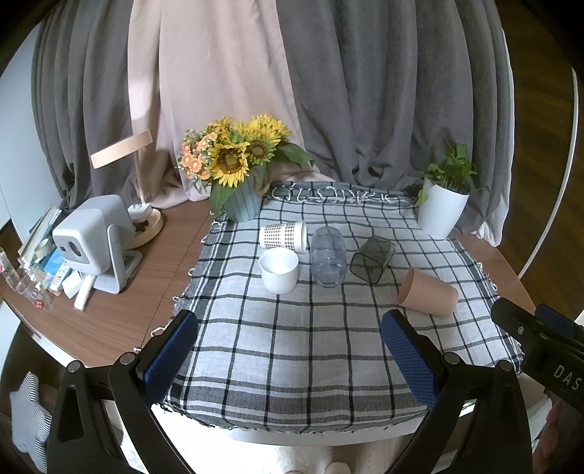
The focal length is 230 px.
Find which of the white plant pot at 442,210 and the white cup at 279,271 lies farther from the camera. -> The white plant pot
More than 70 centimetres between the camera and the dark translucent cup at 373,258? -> No
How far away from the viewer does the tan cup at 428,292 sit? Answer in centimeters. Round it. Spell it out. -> Thirty-three centimetres
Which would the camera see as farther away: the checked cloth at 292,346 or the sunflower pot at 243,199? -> The sunflower pot
